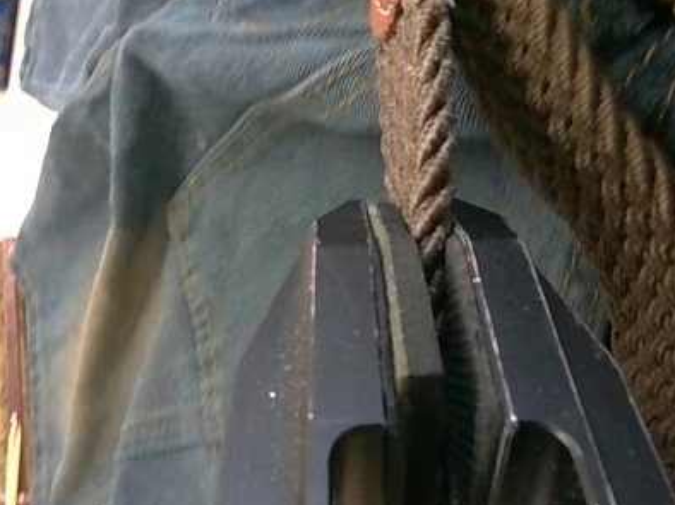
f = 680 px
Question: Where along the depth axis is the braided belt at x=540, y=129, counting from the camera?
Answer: around 9.6 cm

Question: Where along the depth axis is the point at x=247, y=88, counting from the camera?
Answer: around 19.8 cm

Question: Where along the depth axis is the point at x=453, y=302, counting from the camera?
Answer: around 7.3 cm

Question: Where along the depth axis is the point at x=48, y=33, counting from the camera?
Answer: around 42.2 cm

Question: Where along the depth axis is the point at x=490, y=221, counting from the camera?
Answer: around 8.2 cm

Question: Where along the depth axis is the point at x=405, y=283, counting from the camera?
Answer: around 7.2 cm

